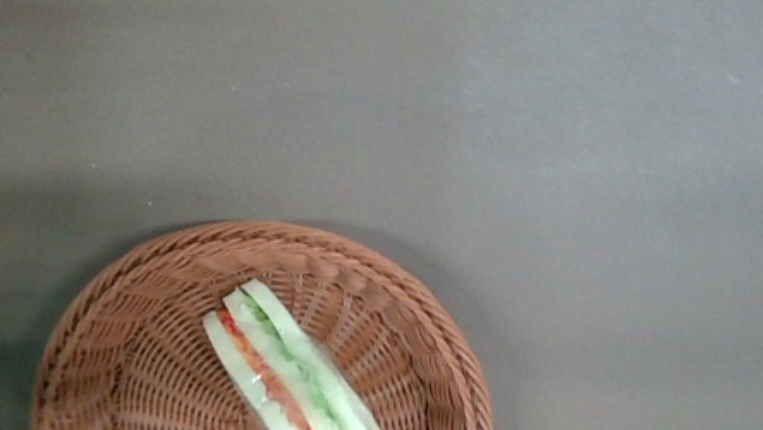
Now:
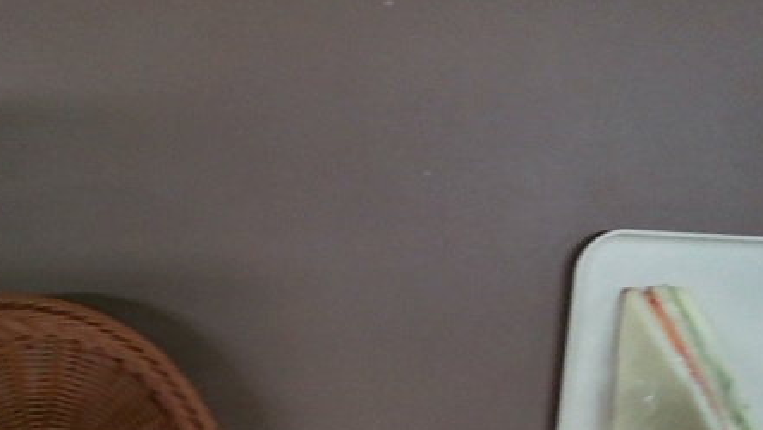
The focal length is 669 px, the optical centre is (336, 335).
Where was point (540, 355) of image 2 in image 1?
out of view
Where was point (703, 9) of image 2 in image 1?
out of view
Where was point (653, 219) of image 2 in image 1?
out of view
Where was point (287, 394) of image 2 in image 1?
[540, 337]
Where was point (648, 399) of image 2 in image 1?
out of view
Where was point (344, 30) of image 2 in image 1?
out of view
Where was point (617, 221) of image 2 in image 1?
out of view
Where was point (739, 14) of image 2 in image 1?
out of view
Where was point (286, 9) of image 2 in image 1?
out of view
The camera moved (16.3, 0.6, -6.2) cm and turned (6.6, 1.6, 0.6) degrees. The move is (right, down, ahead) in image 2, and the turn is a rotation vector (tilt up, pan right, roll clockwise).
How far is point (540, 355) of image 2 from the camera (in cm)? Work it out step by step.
In image 1: out of view, so can't triangulate
Depth ≈ 50.9 cm
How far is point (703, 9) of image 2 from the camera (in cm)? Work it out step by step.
In image 1: out of view, so can't triangulate
Depth ≈ 46.6 cm
